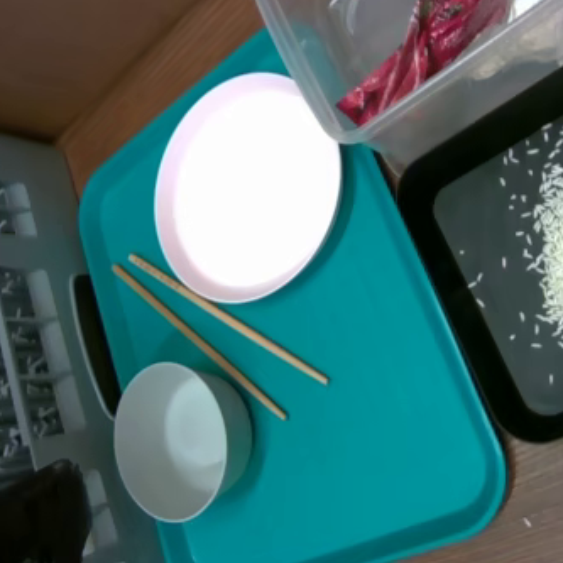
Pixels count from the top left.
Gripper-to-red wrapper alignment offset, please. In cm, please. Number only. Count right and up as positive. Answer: [5.4, 7.4]
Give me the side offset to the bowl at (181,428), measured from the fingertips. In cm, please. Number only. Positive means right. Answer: -14.5
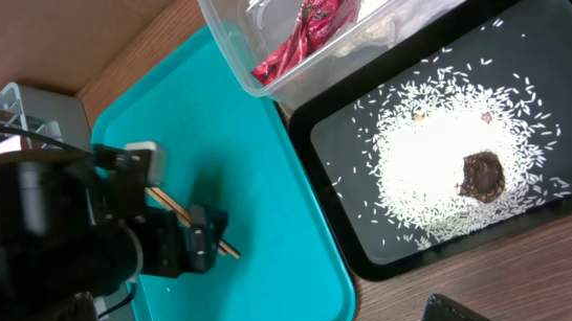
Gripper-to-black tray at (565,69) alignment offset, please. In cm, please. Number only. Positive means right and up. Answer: [25.2, 4.4]
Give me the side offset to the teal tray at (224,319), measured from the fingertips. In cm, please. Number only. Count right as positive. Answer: -4.2
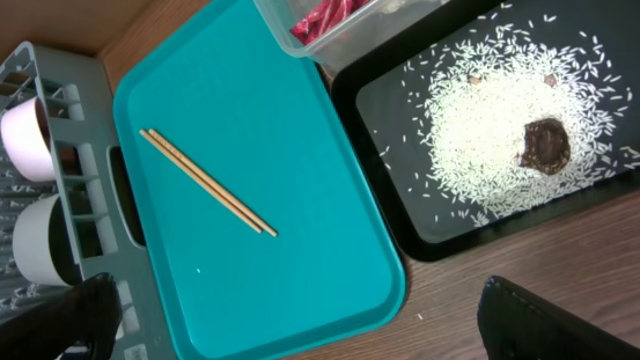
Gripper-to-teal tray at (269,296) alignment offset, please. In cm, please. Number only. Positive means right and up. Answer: [-3.3, -23.9]
